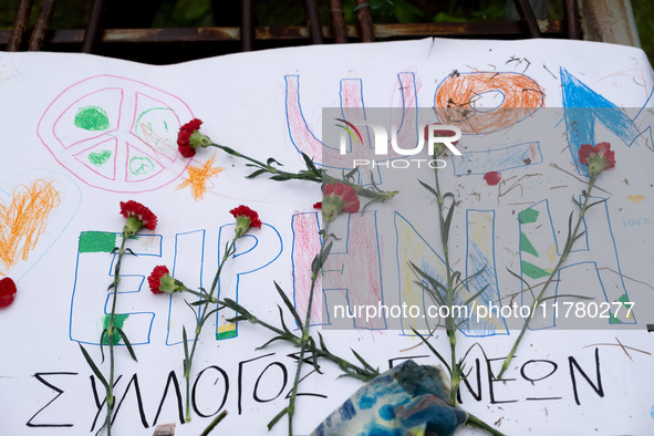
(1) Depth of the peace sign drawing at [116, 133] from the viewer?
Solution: Its depth is about 5.1 feet.
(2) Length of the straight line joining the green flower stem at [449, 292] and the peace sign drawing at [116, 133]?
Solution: Approximately 1.9 feet.
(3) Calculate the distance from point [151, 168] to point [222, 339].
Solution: approx 1.0 feet
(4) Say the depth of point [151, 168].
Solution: Looks like 5.0 feet.
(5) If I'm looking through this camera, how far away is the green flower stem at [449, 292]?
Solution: The camera is 4.6 feet from the green flower stem at [449, 292].
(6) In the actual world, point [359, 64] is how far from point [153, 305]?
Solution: My estimate is 1.7 feet.
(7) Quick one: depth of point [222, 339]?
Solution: About 4.5 feet from the camera.
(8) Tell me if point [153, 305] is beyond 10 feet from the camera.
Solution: no
